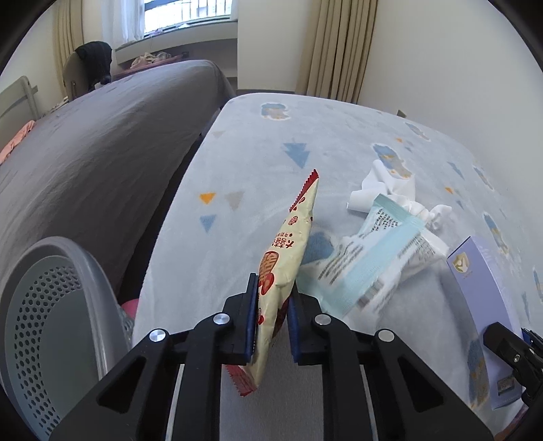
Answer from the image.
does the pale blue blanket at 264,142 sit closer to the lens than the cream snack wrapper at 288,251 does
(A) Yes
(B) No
(B) No

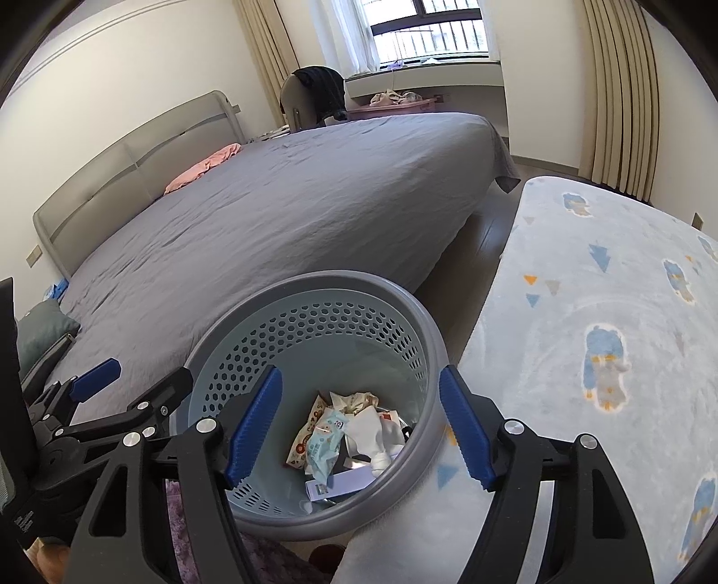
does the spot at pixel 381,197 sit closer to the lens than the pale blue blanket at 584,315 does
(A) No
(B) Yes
(A) No

